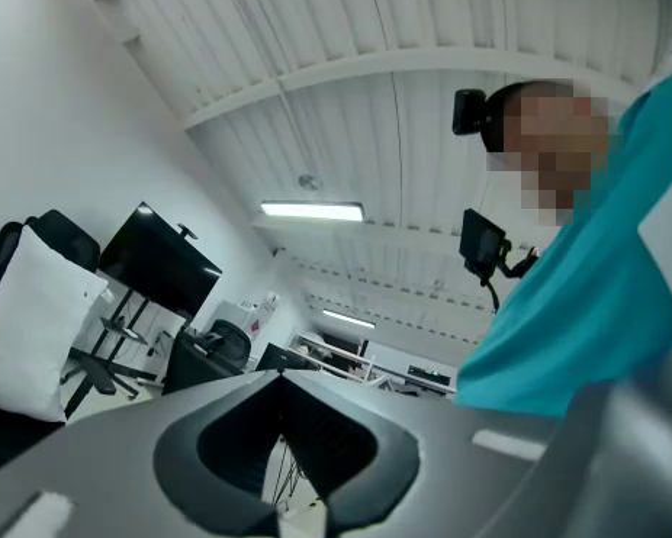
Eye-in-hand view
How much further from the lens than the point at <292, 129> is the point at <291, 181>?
Approx. 0.59 m
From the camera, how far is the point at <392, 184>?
Approx. 1.97 m
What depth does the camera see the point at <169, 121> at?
Approx. 1.61 m
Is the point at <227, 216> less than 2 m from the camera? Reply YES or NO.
NO
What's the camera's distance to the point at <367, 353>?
Approx. 5.51 m
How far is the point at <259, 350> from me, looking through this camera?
Approx. 3.61 m
